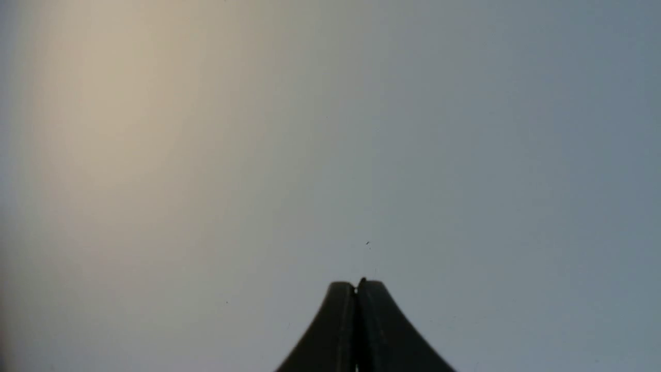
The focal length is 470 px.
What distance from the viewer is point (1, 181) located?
89.2 centimetres

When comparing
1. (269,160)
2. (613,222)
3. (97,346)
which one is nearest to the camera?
(613,222)

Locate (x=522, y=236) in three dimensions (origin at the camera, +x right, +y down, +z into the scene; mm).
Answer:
(216, 50, 556)

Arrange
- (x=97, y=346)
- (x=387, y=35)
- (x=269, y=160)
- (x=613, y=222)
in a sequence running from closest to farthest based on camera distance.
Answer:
(x=613, y=222)
(x=387, y=35)
(x=269, y=160)
(x=97, y=346)

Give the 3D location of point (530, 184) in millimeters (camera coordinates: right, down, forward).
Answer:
(222, -12, 548)

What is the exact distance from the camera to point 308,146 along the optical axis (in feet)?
2.13

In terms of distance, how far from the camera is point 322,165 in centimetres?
64.2

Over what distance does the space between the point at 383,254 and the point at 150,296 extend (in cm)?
41.0

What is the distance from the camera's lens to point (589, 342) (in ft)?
1.77

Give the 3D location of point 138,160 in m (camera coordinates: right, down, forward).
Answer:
(-0.329, -0.055, 0.764)

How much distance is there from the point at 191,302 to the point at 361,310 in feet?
2.31

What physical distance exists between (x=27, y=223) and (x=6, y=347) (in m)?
0.27

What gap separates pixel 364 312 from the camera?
97 mm

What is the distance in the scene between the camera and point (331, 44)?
2.049 ft

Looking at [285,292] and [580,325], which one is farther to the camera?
[285,292]

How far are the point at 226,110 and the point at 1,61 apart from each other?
502mm

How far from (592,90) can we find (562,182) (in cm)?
10.5

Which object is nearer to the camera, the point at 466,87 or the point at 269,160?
the point at 466,87

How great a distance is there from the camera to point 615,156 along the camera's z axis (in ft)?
1.69

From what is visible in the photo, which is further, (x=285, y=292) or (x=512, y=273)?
(x=285, y=292)

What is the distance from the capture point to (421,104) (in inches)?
23.09

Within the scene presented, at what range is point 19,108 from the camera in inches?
33.70

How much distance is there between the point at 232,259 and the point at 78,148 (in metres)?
0.35
